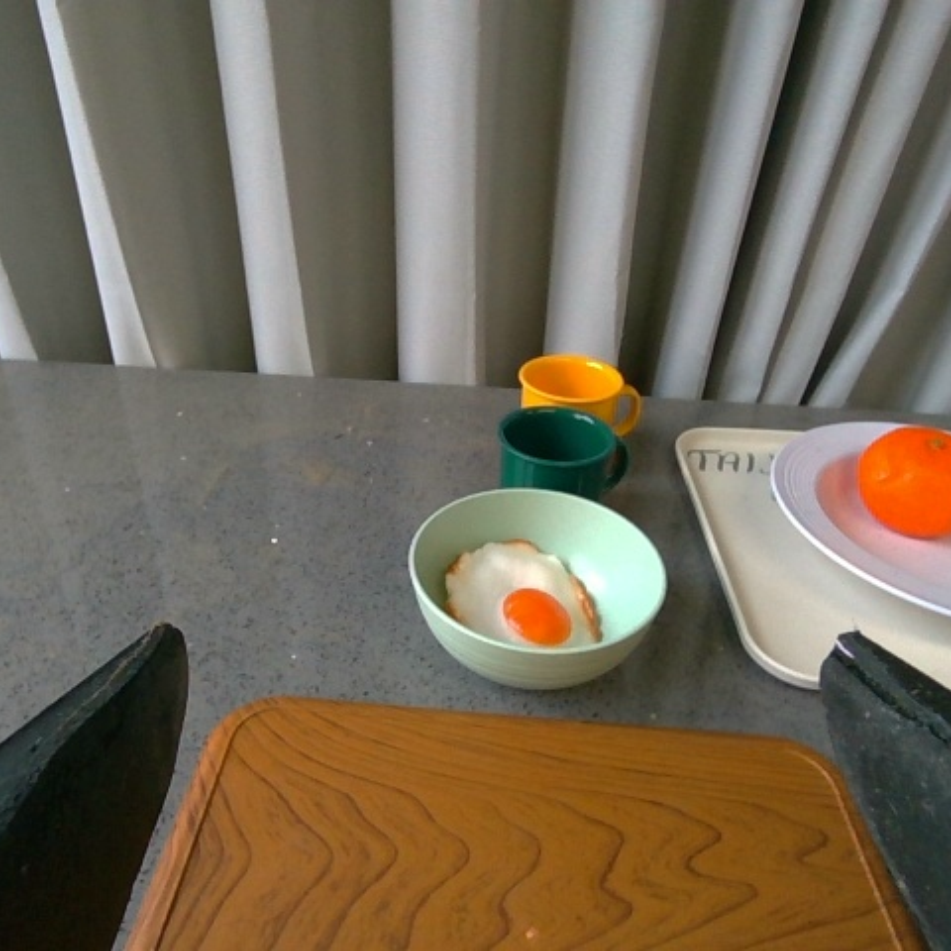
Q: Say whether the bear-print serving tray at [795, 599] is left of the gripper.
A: No
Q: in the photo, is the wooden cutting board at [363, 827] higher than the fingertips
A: No
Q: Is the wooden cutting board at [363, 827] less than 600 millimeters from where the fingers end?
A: Yes
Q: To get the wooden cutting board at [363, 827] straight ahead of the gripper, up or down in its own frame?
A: down
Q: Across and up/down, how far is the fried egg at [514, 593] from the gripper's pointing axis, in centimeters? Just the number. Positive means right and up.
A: (4.0, -19.8)
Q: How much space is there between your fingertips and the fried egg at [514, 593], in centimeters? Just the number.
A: 33.7
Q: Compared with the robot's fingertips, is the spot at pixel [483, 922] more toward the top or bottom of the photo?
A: Bottom
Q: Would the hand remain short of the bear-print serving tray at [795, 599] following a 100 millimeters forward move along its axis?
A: Yes
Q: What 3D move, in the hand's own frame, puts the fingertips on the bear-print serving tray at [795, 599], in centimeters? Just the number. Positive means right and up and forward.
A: (21.3, -22.6, 29.8)
